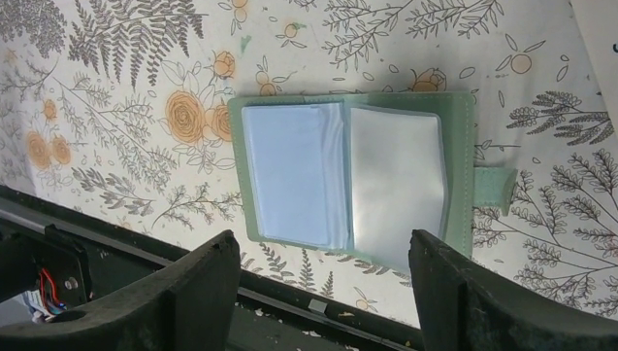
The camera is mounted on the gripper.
distant one of the spot at pixel (337,69), the spot at pixel (226,318):
the spot at pixel (337,69)
the card holder at (352,177) depth (from camera):
250 millimeters
the spot at pixel (521,329) depth (from camera):
64 millimeters
camera depth of the spot at pixel (558,100):
196 millimeters
